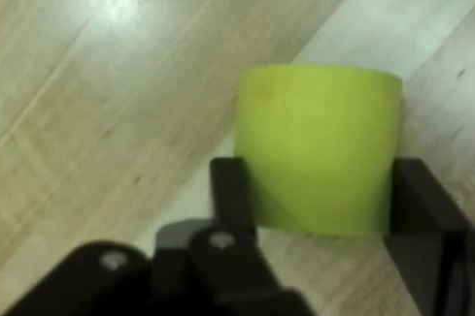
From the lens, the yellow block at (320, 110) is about 15 cm away.
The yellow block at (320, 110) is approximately 4 cm in width.
